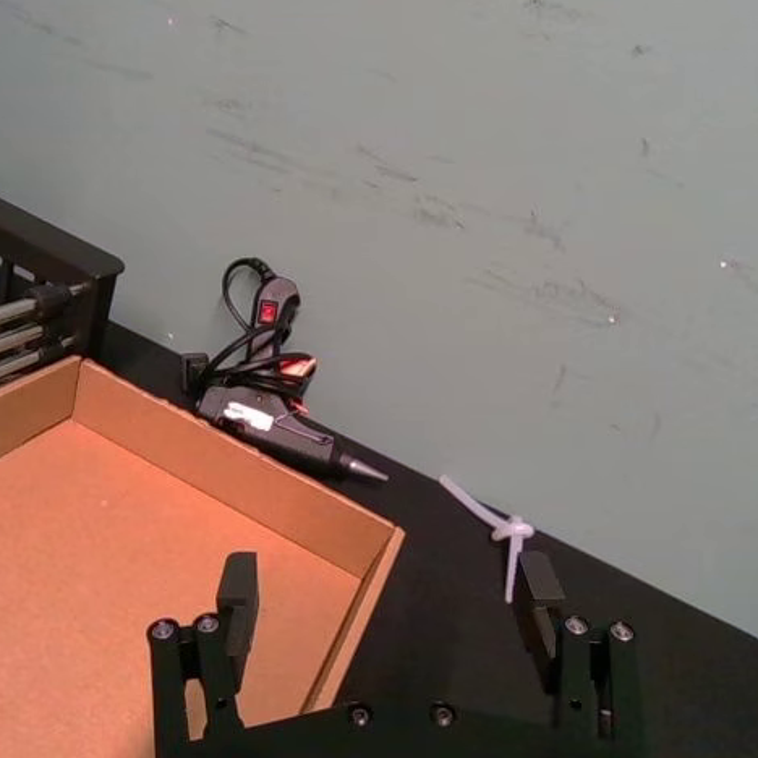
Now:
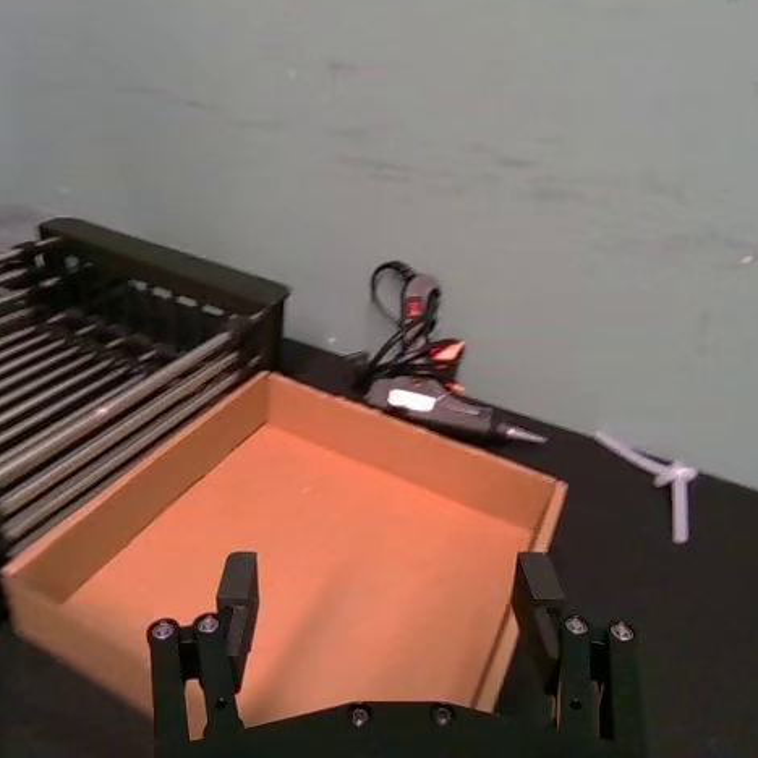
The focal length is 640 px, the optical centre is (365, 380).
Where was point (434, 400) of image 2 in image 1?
[274, 419]
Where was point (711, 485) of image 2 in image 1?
[545, 543]
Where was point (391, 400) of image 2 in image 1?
[226, 413]
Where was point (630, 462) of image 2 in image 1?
[472, 512]
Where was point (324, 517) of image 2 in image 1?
[120, 540]
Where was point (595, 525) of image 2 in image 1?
[428, 577]
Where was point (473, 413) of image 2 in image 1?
[315, 439]
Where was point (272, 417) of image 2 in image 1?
[77, 412]
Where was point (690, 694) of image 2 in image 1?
out of view
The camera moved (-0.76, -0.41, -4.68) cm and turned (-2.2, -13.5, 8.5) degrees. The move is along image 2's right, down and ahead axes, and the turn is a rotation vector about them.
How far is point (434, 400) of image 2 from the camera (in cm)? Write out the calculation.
In image 1: (274, 419)
Lens distortion: small
Without the rotation = (274, 419) rotated by (2.2, 13.5, -8.5) degrees = (430, 396)
Shift in x = 430 − 434 = -4 px, too small to triangulate
Depth by eye ≈ 44.3 cm
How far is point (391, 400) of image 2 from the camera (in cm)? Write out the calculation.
In image 1: (226, 413)
Lens distortion: small
Without the rotation = (226, 413) rotated by (2.2, 13.5, -8.5) degrees = (383, 397)
Shift in x = 383 − 391 = -8 px, too small to triangulate
Depth by eye ≈ 44.3 cm
